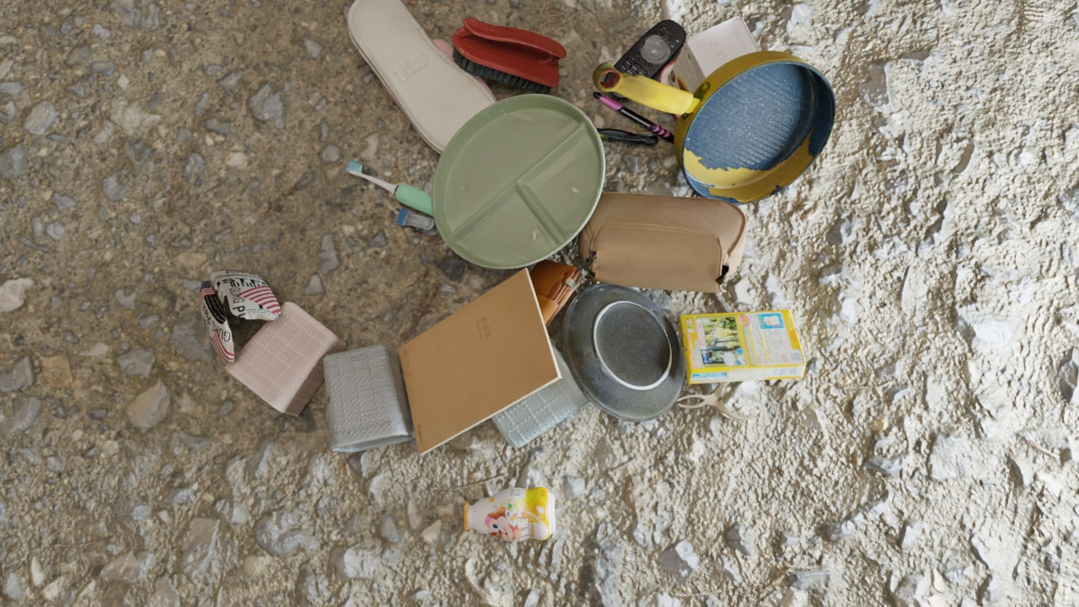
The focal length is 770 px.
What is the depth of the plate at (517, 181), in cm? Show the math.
Edges: (432, 181), (604, 181)
True span across the view ≈ 21.1 cm
Apparent span = 604 − 432 = 172 px
Depth = focal length × true span / apparent span = 770 × 21.1 / 172 = 94.5 cm
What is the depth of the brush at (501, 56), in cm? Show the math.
Edges: (451, 38), (559, 71)
True span across the view ≈ 14.5 cm
Apparent span = √((559 − 451)² + (71 − 38)²) = 113 px
Depth = focal length × true span / apparent span = 770 × 14.5 / 113 = 98.8 cm
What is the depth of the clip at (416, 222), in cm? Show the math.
Edges: (396, 217), (437, 231)
True span across the view ≈ 5.7 cm
Apparent span = √((437 − 396)² + (231 − 217)²) = 43 px
Depth = focal length × true span / apparent span = 770 × 5.7 / 43 = 102.1 cm
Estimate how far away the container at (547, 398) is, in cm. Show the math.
Edges: (495, 425), (571, 374)
True span across the view ≈ 11.2 cm
Apparent span = √((571 − 495)² + (425 − 374)²) = 92 px
Depth = focal length × true span / apparent span = 770 × 11.2 / 92 = 93.7 cm
